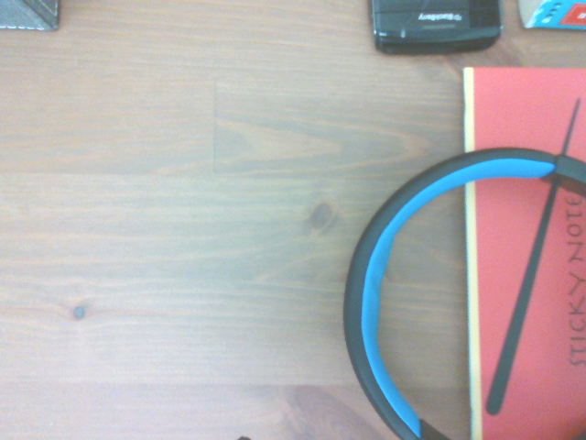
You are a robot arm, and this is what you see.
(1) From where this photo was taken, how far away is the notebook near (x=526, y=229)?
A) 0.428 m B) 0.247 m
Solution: B
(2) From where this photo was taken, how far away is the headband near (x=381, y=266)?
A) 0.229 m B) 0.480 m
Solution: A
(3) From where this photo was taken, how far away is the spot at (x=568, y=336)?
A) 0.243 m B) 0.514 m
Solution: A
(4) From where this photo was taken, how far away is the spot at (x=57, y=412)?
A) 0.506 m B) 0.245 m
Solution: B
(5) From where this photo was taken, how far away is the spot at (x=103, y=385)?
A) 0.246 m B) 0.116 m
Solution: A
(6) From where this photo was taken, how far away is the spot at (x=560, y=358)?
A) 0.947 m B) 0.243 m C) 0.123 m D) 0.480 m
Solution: B
